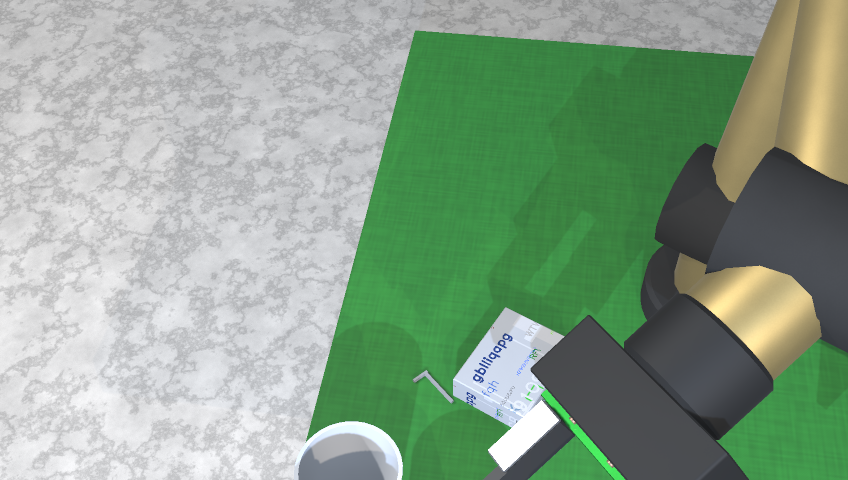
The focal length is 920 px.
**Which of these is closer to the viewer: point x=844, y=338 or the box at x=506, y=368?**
Point x=844, y=338.

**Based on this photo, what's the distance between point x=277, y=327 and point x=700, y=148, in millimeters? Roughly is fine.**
1108 millimetres.

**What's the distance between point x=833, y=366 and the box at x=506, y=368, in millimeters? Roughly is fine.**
277 millimetres.

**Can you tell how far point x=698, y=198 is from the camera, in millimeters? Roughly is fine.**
696 millimetres.

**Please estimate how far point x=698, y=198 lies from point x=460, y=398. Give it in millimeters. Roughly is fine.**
248 millimetres.

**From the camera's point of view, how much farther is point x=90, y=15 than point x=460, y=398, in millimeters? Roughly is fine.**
1558 millimetres.

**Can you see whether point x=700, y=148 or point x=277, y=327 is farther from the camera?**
Point x=277, y=327.

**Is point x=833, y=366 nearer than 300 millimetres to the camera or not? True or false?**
False.

